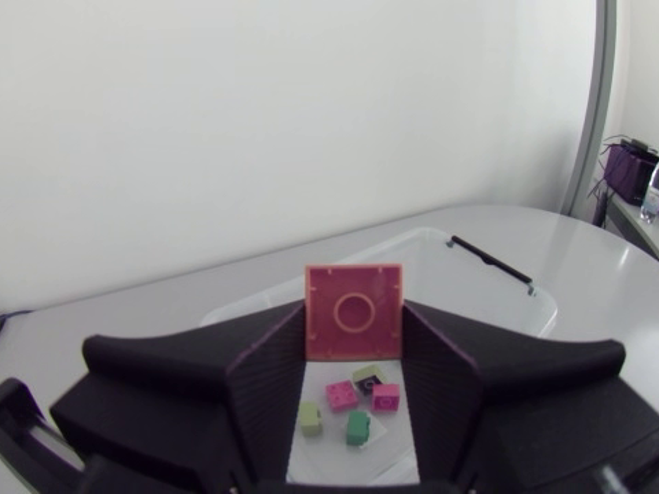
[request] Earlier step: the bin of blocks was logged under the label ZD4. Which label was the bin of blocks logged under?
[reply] The bin of blocks was logged under the label ZD4.
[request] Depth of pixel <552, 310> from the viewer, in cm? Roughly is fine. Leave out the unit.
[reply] 23
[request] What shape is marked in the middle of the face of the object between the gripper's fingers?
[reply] There is a round ring in the middle of its face.
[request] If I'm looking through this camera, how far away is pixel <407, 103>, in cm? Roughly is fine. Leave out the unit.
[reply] 59
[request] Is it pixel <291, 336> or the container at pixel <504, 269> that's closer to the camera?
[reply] pixel <291, 336>
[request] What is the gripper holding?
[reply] A reddish-pink block
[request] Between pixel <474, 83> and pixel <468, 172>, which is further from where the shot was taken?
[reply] pixel <468, 172>
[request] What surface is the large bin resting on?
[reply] A pale, smooth tabletop
